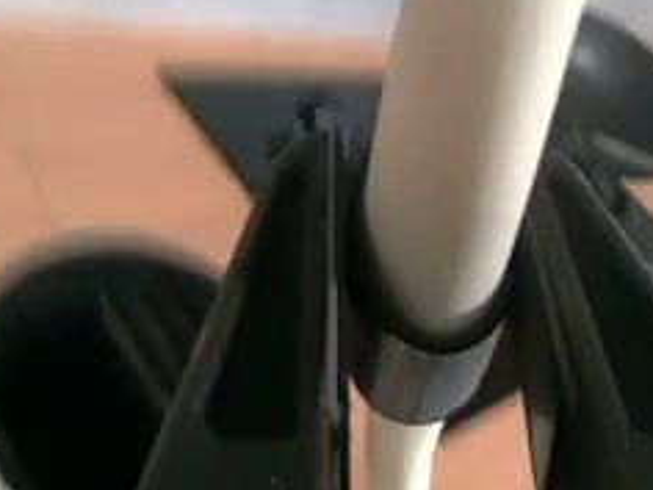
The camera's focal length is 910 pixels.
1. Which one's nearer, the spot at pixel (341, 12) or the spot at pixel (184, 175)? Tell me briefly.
The spot at pixel (184, 175), it seems.
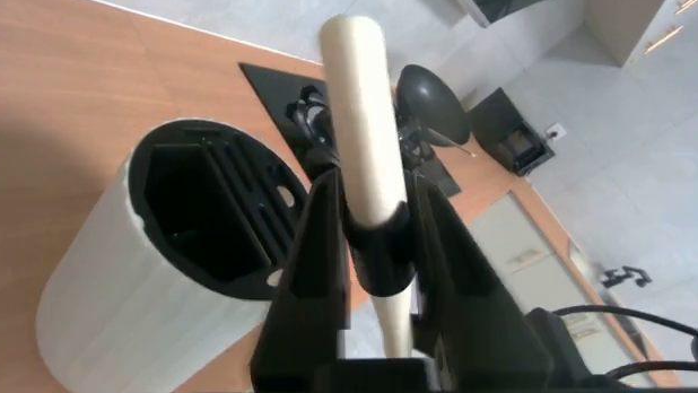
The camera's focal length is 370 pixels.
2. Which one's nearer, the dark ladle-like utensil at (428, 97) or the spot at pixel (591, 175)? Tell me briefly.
The dark ladle-like utensil at (428, 97), it seems.
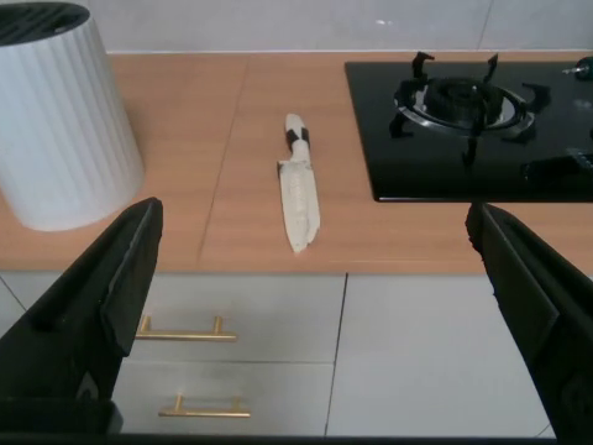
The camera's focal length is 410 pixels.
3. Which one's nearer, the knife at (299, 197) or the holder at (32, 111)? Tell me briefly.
The holder, it seems.
